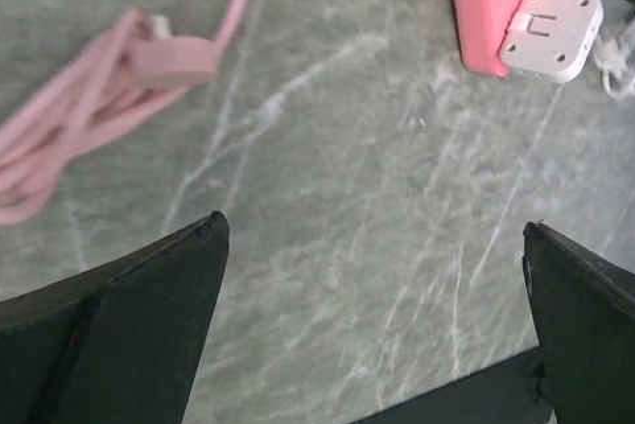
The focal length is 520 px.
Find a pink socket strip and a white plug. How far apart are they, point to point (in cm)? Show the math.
Pink socket strip: at (127, 74), depth ~ 22.5 cm
White plug: at (556, 24), depth ~ 34.2 cm
Difference in the image plane ~ 23.1 cm
Depth difference = 34.2 - 22.5 = 11.7 cm
Total distance = sqrt(difference in the image plane**2 + depth difference**2) = sqrt(23.1**2 + 11.7**2) = 25.9 cm
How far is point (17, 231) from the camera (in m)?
0.244
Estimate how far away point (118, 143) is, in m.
0.261
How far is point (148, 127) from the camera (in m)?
0.268
